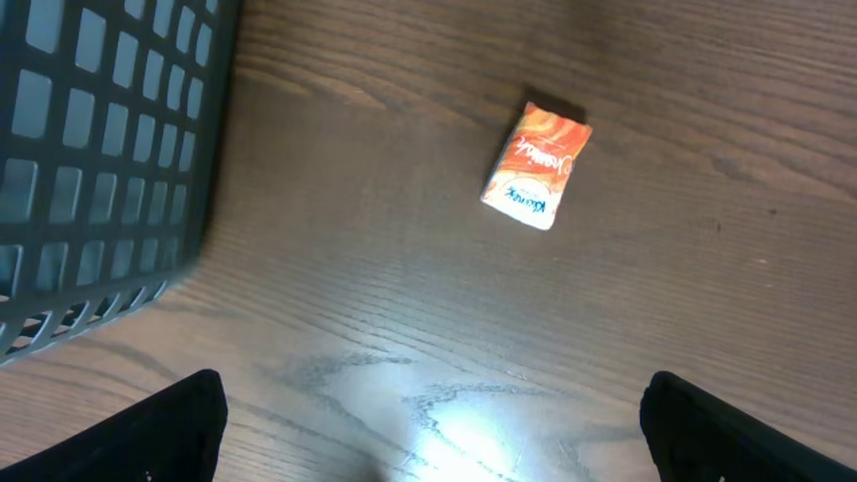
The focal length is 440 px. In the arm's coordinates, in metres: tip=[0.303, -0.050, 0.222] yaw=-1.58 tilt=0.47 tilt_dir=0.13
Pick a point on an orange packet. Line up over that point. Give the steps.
Orange packet: at (549, 138)
Going straight down, the gripper lands at: (452, 288)
Gap right in the image: about 0.063 m
Gap up in the image: about 0.104 m
Image right, in the arm's axes = (cos(yaw), sin(yaw)) = (cos(-1.58), sin(-1.58)) = (-0.009, -1.000)
Image up, in the arm's axes = (-sin(yaw), cos(yaw)) = (1.000, -0.009)
Move = gap right * image right + gap up * image up = 0.063 * (-0.009, -1.000) + 0.104 * (1.000, -0.009) = (0.103, -0.064) m
Goal = tip + move = (0.303, -0.050) + (0.103, -0.064) = (0.406, -0.114) m
Length of the move = sqrt(0.103^2 + (-0.064)^2) = 0.121 m
Lined up before the move (within 0.02 m)? 0.121 >= 0.02, so no
